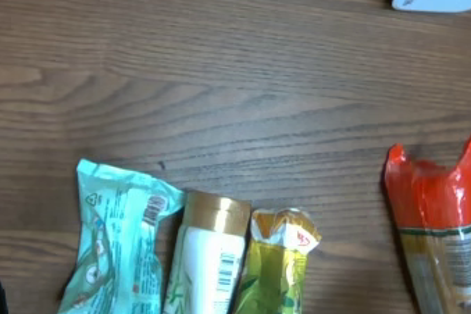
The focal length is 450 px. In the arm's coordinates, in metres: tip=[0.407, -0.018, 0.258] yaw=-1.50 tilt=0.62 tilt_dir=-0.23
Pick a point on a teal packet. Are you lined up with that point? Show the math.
Teal packet: pixel (109, 313)
Where the gripper would land if lowered vertically: (164, 226)
Error right in the image ≈ -0.024 m
Error up in the image ≈ 0.001 m
Image right, in the arm's axes = (cos(yaw), sin(yaw)) = (cos(-1.50), sin(-1.50)) = (0.071, -0.997)
Image up, in the arm's axes = (-sin(yaw), cos(yaw)) = (0.997, 0.071)
Move = error right * image right + error up * image up = -0.024 * (0.071, -0.997) + 0.001 * (0.997, 0.071) = (-0.001, 0.024) m
Goal = tip + move = (0.407, -0.018) + (-0.001, 0.024) = (0.406, 0.006) m
Distance to move = sqrt((-0.001)^2 + 0.024^2) = 0.024 m
Lined up (within 0.02 m)? 0.024 >= 0.02, so no
